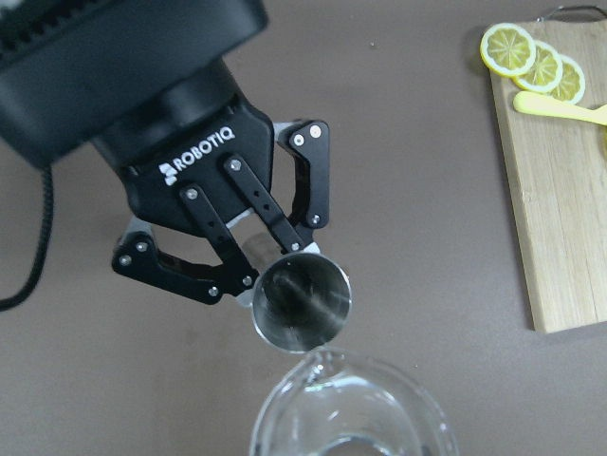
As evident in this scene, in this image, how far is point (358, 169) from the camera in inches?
17.59

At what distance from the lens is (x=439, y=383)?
17.58 inches

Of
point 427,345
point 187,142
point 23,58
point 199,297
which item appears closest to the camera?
point 23,58

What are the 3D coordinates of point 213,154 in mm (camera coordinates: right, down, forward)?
(-44, -35, 212)

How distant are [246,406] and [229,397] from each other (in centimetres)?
1.7

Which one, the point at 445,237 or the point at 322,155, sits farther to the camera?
the point at 445,237

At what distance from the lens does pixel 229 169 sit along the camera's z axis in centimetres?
21.3

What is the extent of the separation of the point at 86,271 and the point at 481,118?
42.6cm

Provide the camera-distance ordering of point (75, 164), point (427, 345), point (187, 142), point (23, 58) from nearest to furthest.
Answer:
point (23, 58)
point (187, 142)
point (75, 164)
point (427, 345)

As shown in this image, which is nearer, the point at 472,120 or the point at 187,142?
the point at 187,142

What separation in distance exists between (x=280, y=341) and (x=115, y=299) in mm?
255

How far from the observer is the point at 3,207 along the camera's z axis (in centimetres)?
38.8

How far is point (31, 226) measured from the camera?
1.282 ft

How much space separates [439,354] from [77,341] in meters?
0.35

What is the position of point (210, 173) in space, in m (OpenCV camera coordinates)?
(-0.046, -0.026, 0.214)

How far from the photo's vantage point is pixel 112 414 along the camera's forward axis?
1.286 ft

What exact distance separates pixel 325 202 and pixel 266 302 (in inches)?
2.43

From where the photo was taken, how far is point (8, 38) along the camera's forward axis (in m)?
0.13

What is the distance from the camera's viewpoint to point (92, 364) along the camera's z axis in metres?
0.39

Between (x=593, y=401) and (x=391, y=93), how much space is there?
0.40m

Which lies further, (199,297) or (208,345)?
(208,345)

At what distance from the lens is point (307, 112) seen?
44.2 cm

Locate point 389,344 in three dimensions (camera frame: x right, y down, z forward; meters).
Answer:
(0.085, 0.118, 0.440)
